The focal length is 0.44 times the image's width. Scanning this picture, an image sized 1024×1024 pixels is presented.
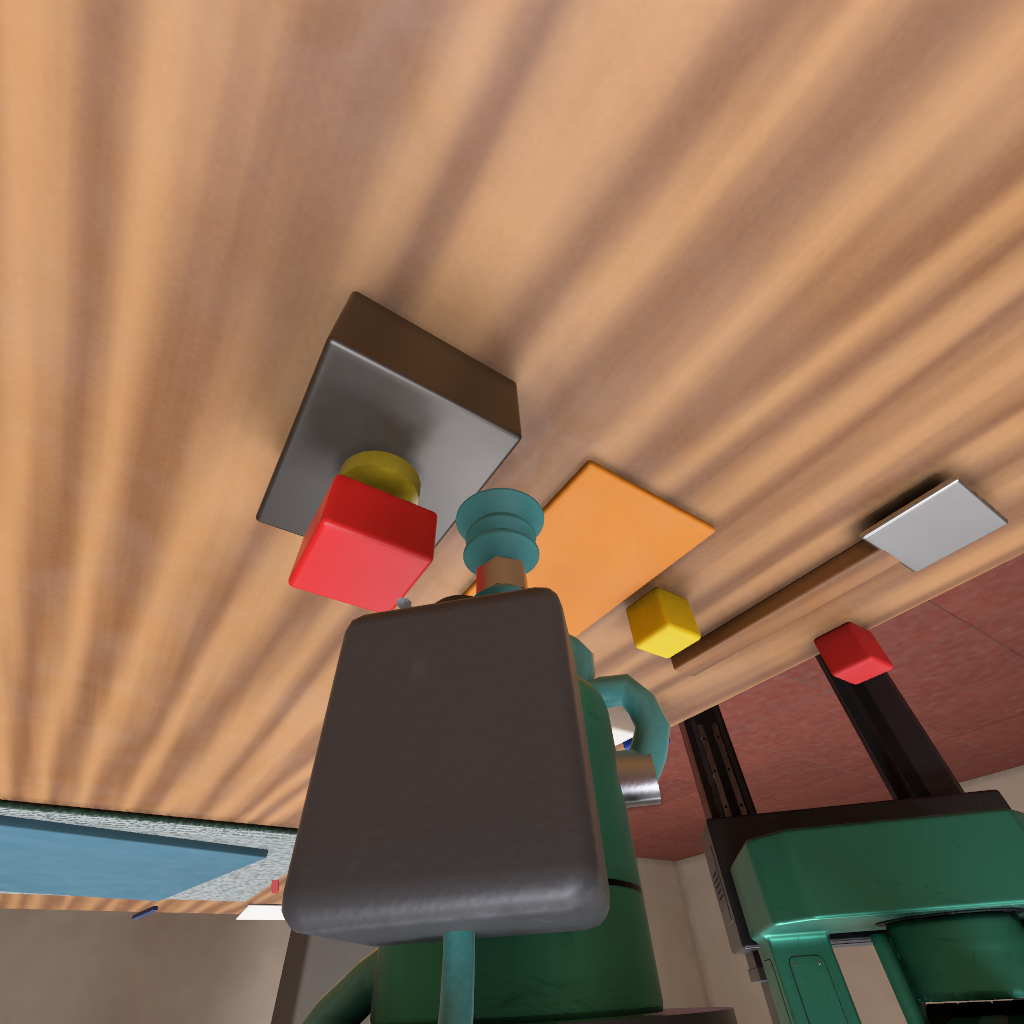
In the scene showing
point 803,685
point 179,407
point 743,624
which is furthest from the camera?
point 803,685

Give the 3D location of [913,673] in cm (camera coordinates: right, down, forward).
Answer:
(174.4, 70.2, 208.1)

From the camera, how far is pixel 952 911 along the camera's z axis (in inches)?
21.79

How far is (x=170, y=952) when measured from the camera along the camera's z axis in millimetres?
2589

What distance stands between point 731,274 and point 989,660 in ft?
9.12

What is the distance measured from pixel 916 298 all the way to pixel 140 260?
278mm

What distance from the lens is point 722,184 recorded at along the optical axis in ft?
0.50

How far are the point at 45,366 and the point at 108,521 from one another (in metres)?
0.09

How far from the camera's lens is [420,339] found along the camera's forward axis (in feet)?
0.57

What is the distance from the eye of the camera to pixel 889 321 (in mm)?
187

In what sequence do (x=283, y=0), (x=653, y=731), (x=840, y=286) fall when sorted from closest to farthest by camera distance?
(x=653, y=731) < (x=283, y=0) < (x=840, y=286)

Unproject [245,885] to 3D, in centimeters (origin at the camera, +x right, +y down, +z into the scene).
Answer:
(-47.8, 67.0, 86.0)

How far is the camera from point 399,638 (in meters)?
0.07

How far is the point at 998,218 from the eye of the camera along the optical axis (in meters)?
0.16

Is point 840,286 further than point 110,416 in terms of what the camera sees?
No

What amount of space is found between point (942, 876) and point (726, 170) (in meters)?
0.80

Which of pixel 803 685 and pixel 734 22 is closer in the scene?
pixel 734 22

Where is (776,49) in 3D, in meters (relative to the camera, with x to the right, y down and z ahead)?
(0.072, -0.127, 0.131)

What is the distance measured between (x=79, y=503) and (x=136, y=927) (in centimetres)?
371.3

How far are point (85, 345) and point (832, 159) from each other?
266mm

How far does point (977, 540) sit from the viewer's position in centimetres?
28.2

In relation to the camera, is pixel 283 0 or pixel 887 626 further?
pixel 887 626

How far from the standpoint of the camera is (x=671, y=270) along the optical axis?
0.17 metres
